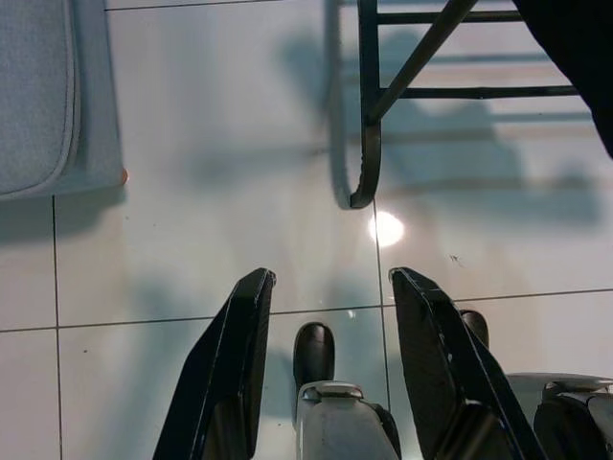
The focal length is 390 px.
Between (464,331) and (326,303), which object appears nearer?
(464,331)

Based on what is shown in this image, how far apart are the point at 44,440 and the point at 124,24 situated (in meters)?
0.702

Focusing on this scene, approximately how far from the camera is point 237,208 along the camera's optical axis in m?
0.656

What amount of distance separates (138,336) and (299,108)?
1.525 ft

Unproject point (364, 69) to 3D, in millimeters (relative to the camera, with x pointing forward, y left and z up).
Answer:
(526, -73, 215)

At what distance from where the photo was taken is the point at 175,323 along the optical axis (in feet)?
2.099

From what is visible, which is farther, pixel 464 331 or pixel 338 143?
pixel 338 143

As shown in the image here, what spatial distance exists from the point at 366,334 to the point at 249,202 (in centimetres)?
29.4

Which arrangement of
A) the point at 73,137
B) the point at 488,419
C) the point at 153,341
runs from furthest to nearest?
the point at 153,341 → the point at 73,137 → the point at 488,419

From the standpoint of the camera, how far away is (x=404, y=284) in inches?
4.00

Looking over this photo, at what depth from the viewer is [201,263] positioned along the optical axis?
651 millimetres

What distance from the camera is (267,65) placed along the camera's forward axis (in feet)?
2.199

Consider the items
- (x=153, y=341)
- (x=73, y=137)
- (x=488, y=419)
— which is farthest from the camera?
(x=153, y=341)

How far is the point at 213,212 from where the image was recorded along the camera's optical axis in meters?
0.656

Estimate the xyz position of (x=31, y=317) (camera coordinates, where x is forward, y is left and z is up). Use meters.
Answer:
(0.640, 0.459, -0.146)

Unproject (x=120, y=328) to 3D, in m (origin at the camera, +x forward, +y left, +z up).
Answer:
(0.638, 0.311, -0.163)

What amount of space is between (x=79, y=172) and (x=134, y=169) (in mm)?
242

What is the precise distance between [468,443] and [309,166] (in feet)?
2.008

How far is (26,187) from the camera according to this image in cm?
35.9

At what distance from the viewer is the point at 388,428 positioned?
30.1cm

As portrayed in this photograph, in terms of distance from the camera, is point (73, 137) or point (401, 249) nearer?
point (73, 137)

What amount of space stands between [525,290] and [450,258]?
14.0 centimetres

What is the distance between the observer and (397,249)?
2.169ft
